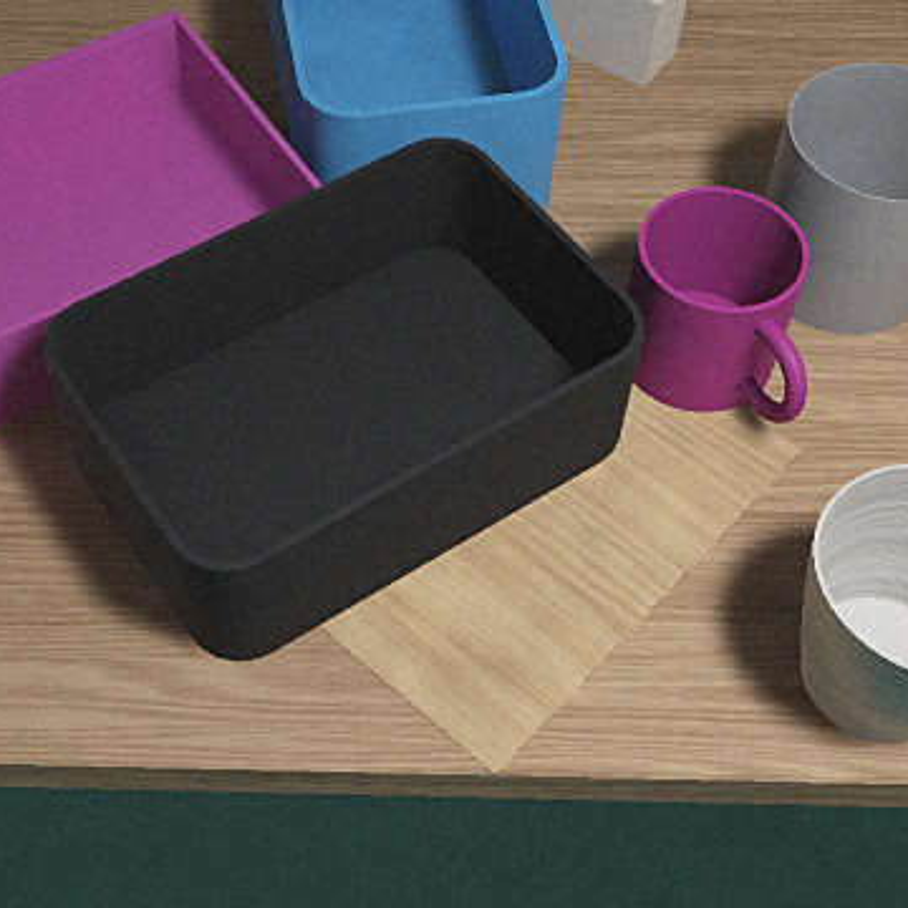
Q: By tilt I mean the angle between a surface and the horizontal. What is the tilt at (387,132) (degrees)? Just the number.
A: 90
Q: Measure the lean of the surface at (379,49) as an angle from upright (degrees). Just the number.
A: 90
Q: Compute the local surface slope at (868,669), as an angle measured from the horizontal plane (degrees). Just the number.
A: 83
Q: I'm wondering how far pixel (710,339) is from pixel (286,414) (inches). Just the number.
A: 8
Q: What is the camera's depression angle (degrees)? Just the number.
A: 55
